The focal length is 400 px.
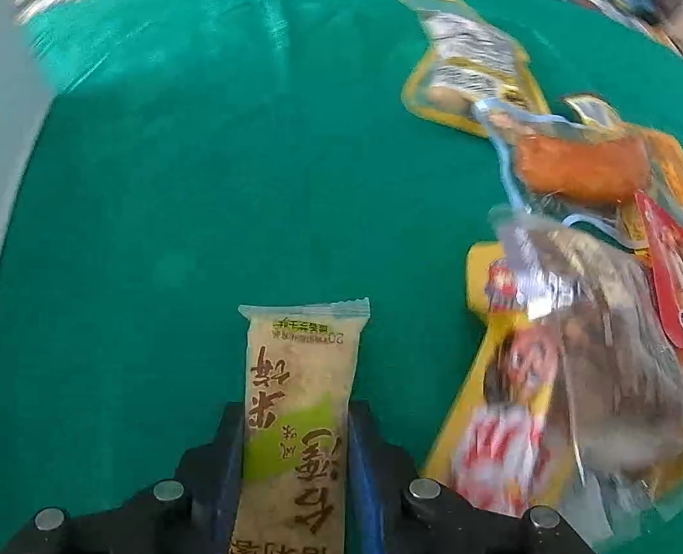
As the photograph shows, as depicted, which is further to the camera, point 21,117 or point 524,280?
point 21,117

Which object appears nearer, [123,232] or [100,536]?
[100,536]

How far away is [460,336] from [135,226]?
14.1 centimetres

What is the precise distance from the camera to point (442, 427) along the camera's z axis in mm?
128

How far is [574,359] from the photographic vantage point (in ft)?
0.331

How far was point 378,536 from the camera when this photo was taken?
0.066 m

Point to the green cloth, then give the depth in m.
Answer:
(192,157), 0.177 m

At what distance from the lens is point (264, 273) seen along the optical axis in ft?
0.493

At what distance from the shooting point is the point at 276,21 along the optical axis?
0.252 meters

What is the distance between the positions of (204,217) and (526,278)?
126mm

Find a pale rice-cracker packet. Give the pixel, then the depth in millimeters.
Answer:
(300, 359), 116 millimeters

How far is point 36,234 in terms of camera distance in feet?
0.493

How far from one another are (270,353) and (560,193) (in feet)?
0.498

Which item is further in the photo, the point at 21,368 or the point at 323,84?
the point at 323,84

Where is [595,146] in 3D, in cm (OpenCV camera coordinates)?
(14.0, -7.3, 17.9)

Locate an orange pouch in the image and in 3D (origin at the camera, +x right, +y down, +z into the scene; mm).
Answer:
(577, 164), at (120, -58, 172)

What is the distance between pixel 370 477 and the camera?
0.080 metres

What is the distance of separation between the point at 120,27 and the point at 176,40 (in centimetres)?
7.8

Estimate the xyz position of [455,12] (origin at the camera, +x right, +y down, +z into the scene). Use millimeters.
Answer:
(87, -191, 235)

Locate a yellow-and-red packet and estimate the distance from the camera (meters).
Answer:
[498, 437], 0.108 meters

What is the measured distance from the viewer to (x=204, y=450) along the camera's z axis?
0.086 meters
